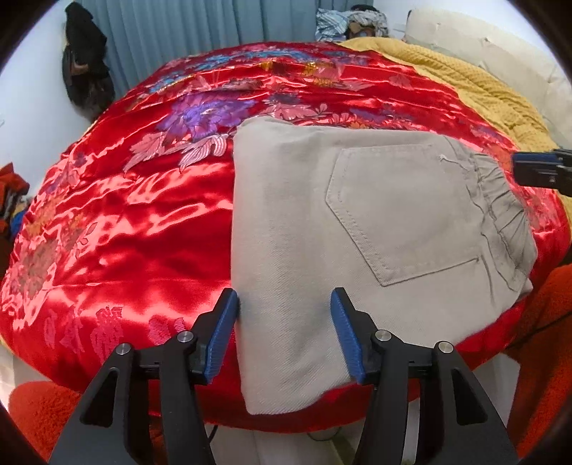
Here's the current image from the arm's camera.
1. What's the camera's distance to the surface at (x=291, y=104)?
32.2 centimeters or so.
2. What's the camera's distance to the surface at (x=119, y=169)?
24.6 centimeters or so.
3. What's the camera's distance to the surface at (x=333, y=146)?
17.6 centimeters or so.
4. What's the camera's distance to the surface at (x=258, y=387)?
9.2 centimeters or so.
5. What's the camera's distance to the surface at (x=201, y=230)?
16.8 centimeters or so.
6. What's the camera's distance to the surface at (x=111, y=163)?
26.8 centimeters or so.
